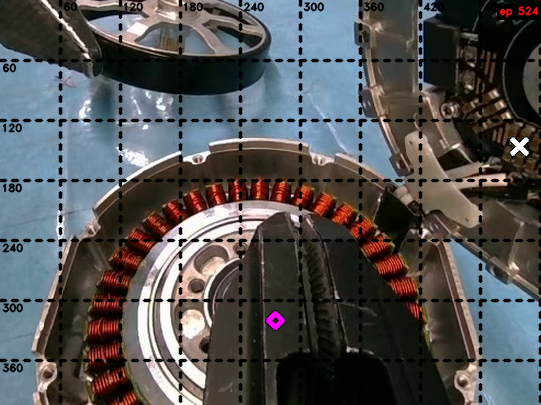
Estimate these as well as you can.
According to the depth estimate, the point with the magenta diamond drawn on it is 0.063 meters from the camera.
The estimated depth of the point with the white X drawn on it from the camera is 0.086 meters.
